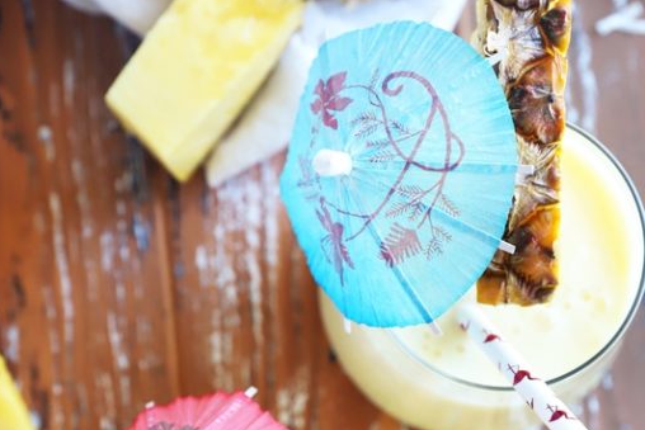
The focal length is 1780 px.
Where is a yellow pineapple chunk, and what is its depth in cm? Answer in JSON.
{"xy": [207, 55], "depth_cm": 61.9}
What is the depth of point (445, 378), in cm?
58.6
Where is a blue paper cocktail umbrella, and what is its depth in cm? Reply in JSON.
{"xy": [400, 171], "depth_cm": 51.5}
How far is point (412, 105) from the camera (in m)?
0.52
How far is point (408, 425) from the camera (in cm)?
64.8
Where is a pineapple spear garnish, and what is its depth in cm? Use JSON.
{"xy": [533, 107], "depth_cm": 52.6}
